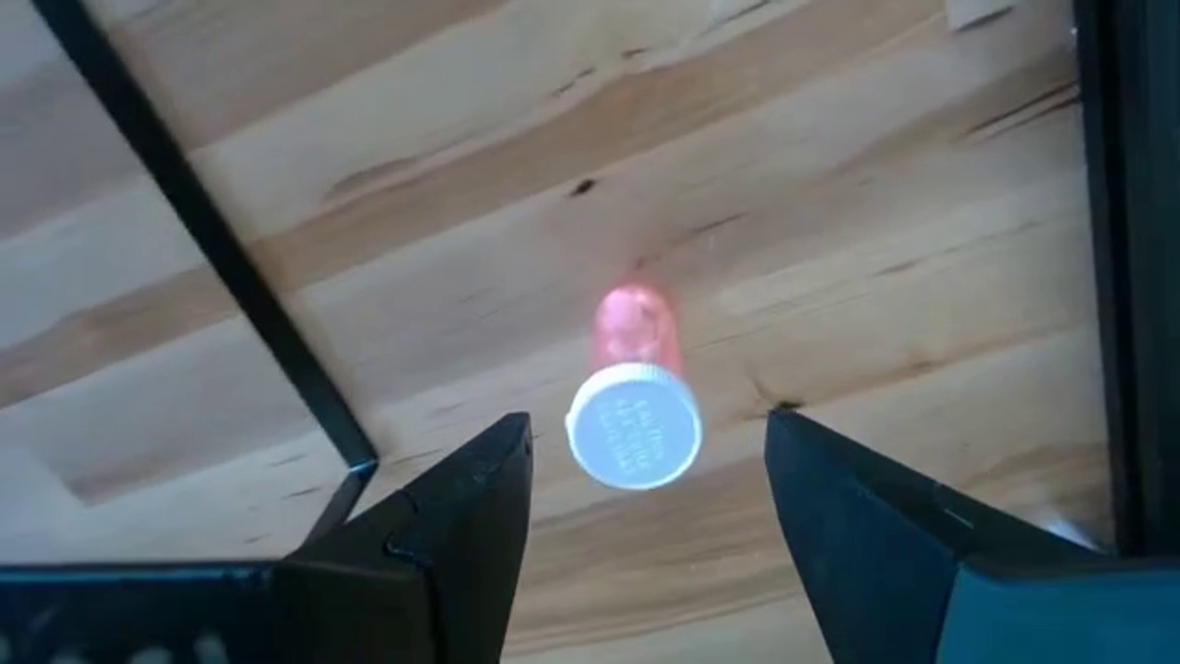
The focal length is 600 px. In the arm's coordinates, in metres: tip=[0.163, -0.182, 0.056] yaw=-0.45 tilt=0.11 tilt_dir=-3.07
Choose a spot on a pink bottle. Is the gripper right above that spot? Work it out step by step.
Pink bottle: at (631, 406)
Spot straight below the gripper: (659, 414)
Gap right in the picture ≈ -0.006 m
Gap up in the picture ≈ 0.001 m
Picture right, in the arm's axes = (cos(yaw), sin(yaw)) = (cos(-0.45), sin(-0.45)) = (0.900, -0.435)
Picture up, in the arm's axes = (-sin(yaw), cos(yaw)) = (0.435, 0.900)
Move = gap right × picture right + gap up × picture up = -0.006 × (0.900, -0.435) + 0.001 × (0.435, 0.900) = (-0.005, 0.004) m
Goal = tip + move = (0.163, -0.182) + (-0.005, 0.004) = (0.158, -0.178) m
Distance to move = √((-0.005)² + 0.004²) = 0.006 m
Lined up (within 0.02 m)? 0.006 < 0.02, so yes
